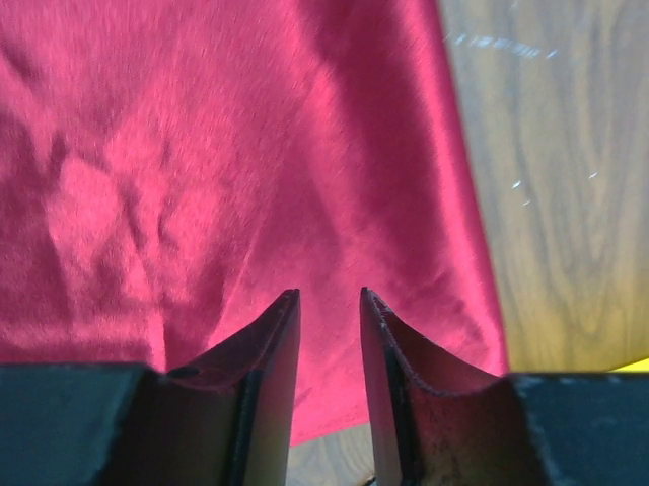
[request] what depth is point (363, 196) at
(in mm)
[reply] Around 165 millimetres
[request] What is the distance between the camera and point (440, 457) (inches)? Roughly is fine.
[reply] Around 2 inches
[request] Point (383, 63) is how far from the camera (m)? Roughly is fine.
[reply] Around 0.14 metres
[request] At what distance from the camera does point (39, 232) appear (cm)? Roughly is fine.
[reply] Around 15 centimetres
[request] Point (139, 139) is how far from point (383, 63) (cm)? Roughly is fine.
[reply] Around 9 centimetres
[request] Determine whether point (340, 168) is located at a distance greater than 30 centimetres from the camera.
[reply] No
